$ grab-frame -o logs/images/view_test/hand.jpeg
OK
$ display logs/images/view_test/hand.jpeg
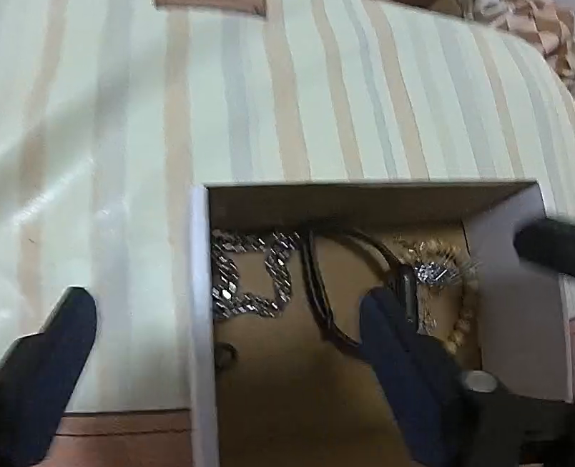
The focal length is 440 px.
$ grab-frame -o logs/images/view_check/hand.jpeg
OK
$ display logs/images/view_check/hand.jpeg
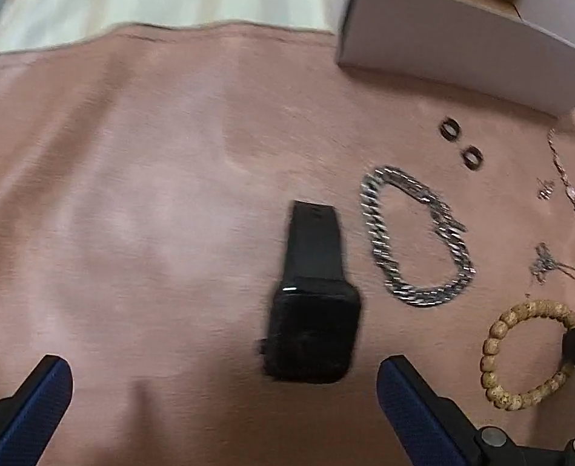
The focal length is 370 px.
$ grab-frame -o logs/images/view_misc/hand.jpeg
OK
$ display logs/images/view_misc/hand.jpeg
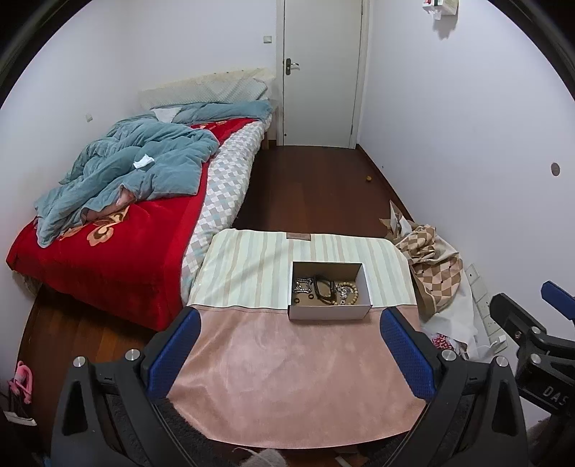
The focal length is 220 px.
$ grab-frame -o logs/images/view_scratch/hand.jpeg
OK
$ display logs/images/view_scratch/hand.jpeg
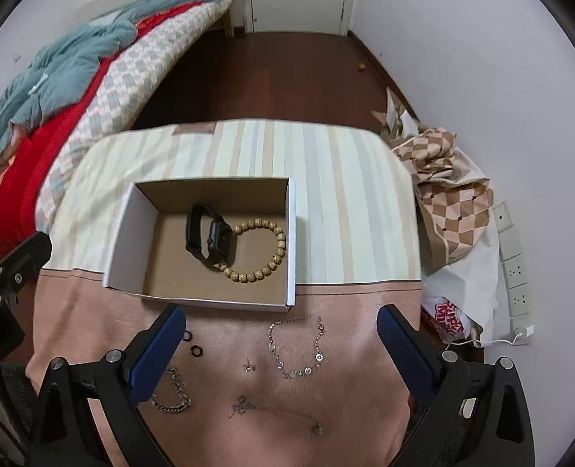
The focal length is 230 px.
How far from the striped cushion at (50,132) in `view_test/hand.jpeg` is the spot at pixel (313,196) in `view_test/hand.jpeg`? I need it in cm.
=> Somewhere around 14.2 cm.
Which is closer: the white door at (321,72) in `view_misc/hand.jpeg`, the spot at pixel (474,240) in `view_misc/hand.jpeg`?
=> I'd say the spot at pixel (474,240) in `view_misc/hand.jpeg`.
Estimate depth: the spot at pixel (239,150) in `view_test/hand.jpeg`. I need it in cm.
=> Somewhere near 23.9 cm.
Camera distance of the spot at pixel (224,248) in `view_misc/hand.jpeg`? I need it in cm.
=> It's about 63.7 cm away.
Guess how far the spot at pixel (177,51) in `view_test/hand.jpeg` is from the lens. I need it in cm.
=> It's about 23.6 cm away.
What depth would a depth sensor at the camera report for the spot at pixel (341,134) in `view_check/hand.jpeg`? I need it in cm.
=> Somewhere near 19.1 cm.
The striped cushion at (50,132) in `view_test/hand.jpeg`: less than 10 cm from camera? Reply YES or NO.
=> NO.
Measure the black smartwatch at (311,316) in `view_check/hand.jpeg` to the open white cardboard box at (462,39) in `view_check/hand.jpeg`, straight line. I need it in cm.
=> Roughly 16.4 cm.
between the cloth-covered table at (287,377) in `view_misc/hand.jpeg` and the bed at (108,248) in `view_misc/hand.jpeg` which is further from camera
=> The bed, by depth.
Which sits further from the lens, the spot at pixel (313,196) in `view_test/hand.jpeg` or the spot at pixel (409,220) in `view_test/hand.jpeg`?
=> The spot at pixel (409,220) in `view_test/hand.jpeg`, I'd say.
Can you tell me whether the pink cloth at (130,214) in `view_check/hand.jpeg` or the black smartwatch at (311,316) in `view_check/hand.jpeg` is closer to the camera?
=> That's the black smartwatch.
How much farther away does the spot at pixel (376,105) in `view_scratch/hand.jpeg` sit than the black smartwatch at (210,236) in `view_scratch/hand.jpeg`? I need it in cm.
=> The gap is 87.1 cm.
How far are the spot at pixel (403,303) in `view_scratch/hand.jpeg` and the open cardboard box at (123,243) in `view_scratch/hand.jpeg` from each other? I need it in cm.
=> It's about 32.0 cm.
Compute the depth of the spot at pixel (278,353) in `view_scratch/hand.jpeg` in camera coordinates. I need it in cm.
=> 22.1 cm from the camera.
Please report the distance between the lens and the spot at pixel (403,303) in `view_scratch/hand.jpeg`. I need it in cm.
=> The camera is 24.6 cm from the spot at pixel (403,303) in `view_scratch/hand.jpeg`.
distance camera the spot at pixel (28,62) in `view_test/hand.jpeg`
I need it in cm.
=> Around 21.0 cm.
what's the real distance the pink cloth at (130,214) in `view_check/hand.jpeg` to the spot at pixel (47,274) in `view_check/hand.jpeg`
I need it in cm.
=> The distance is about 5.4 cm.
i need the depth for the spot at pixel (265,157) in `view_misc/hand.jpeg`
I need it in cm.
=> Approximately 215.9 cm.
